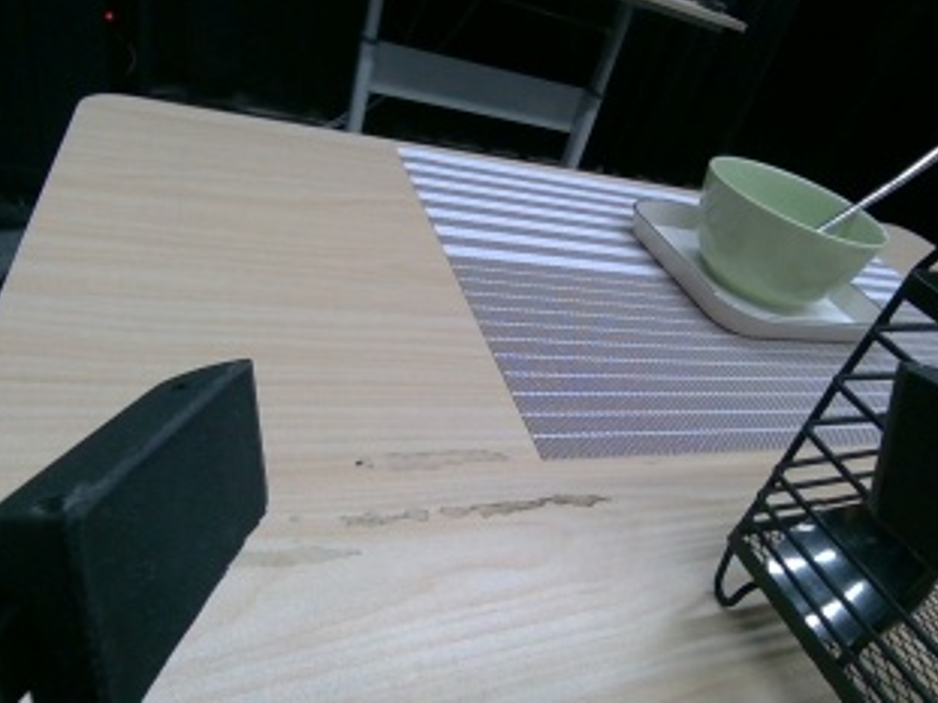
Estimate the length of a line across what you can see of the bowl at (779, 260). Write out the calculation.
Physical size ~ 10.4 cm
Opposite edges: (700, 200), (854, 277)
Size in pixels = sqrt((854 - 700)**2 + (277 - 200)**2) = 172 px
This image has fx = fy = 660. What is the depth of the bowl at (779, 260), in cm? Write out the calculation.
Distance = focal length * physical size / size in pixels = 660 * 10.4 / 172 = 39.9 cm
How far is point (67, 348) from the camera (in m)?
0.23
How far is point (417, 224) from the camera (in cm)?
38.5
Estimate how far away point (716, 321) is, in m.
0.40
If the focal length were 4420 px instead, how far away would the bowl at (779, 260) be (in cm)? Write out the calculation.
Distance = focal length * physical size / size in pixels = 4420 * 10.4 / 172 = 267.3 cm
